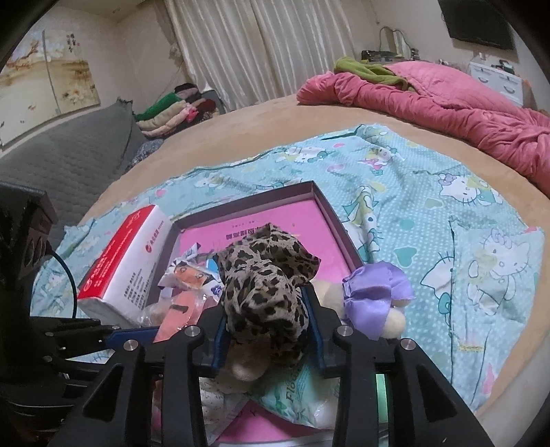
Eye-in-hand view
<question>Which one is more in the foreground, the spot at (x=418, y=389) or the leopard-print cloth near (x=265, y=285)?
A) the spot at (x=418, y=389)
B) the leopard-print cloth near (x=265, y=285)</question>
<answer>A</answer>
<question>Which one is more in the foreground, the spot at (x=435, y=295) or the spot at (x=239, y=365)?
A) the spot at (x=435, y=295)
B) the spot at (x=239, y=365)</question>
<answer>B</answer>
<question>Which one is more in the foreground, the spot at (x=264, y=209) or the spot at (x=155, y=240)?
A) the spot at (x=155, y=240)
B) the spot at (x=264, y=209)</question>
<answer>A</answer>
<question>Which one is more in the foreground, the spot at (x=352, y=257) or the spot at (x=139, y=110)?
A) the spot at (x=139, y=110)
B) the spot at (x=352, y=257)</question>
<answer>B</answer>
